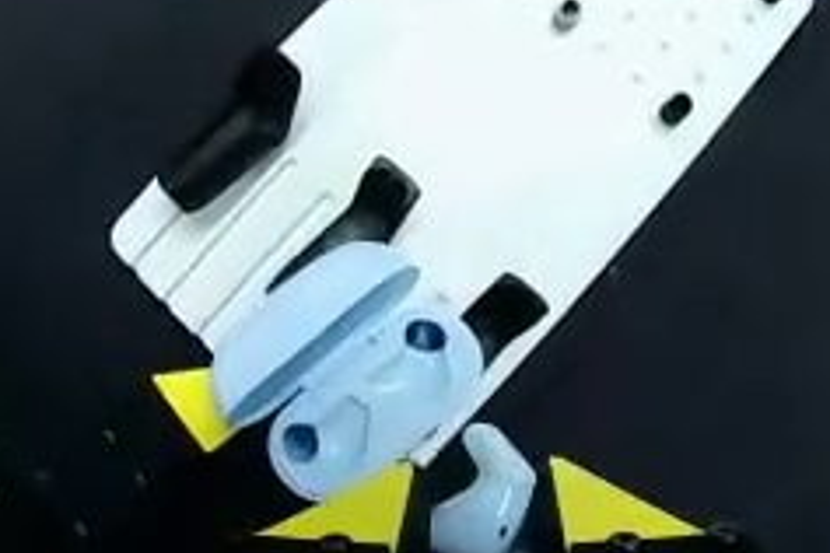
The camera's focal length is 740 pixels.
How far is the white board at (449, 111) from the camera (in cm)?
30.7
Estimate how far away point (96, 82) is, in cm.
28.7
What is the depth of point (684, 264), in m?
0.30
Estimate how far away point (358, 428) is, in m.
0.14
